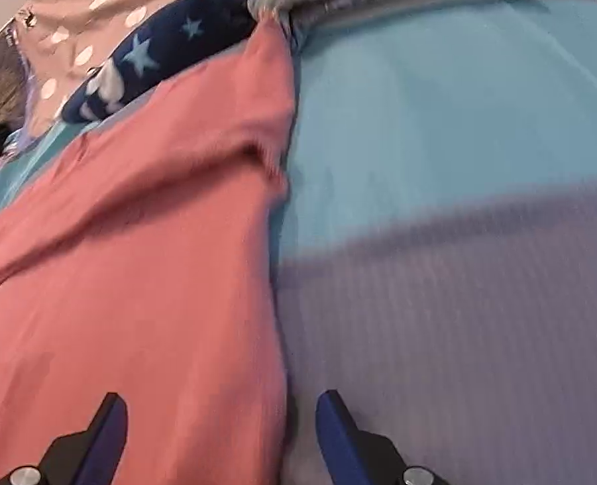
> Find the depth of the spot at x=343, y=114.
21.3 cm
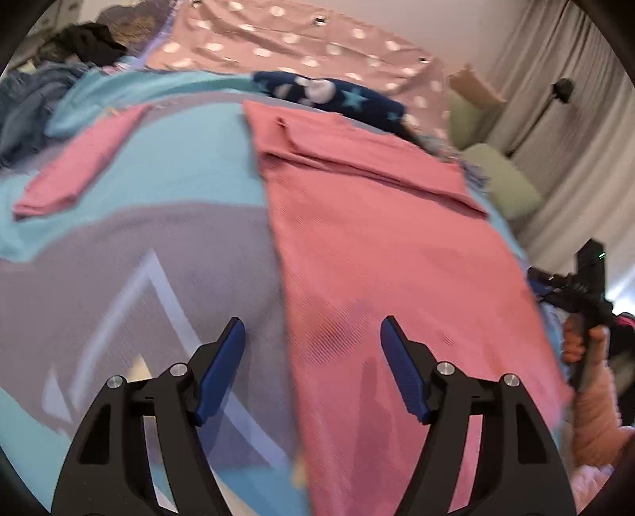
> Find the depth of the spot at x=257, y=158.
21.4 cm
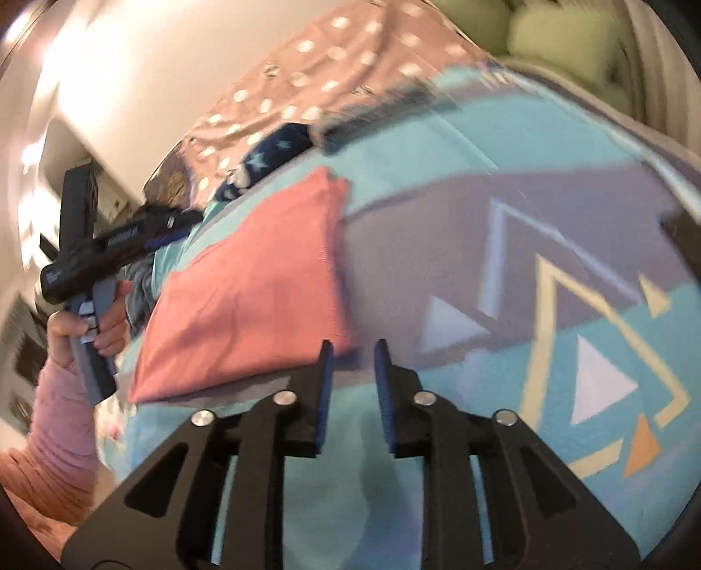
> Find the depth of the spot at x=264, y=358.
18.9 cm
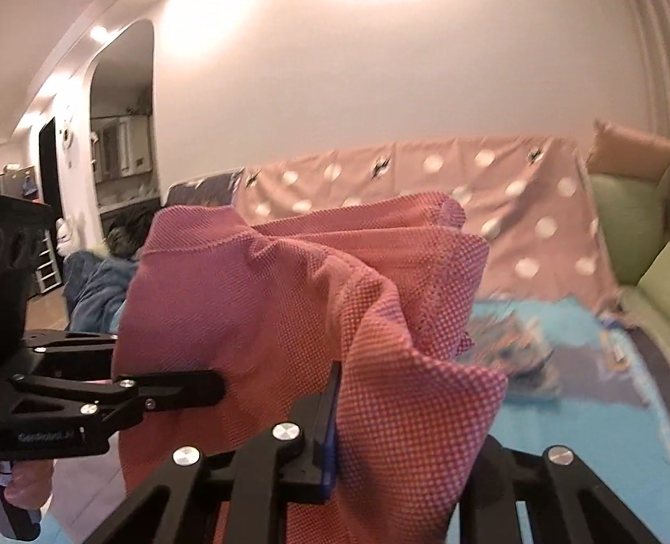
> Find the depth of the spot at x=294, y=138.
141.7 cm
